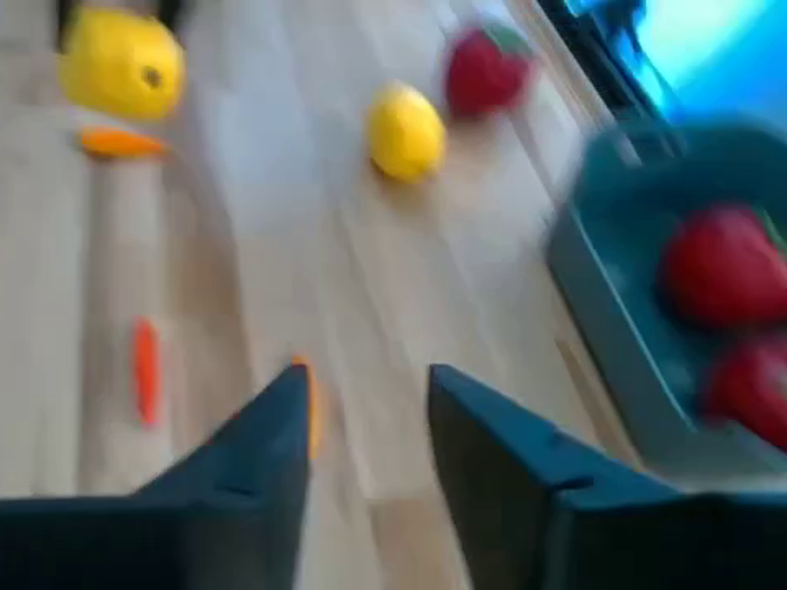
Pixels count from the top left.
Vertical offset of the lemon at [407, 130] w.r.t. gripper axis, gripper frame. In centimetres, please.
up: 3.5
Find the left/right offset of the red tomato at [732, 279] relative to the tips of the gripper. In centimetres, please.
right: 21.1
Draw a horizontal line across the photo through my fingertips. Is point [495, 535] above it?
no
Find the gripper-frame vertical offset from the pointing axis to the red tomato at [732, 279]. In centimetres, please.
down: 3.8
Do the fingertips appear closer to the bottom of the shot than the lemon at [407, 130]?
yes
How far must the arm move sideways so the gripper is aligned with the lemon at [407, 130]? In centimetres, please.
right: 4.0
